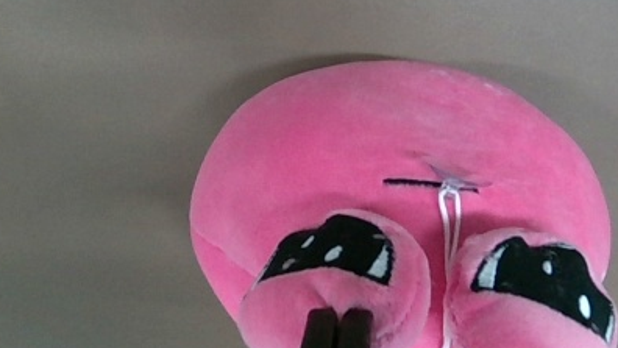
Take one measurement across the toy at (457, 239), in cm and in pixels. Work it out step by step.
Physical size ≈ 18.1 cm
Endpoints: (192, 193), (607, 265)
Size in the image = sqrt((607 - 192)^2 + (265 - 193)^2) = 421 px
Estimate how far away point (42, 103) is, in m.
0.328
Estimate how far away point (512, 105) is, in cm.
25.4
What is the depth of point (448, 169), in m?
0.216
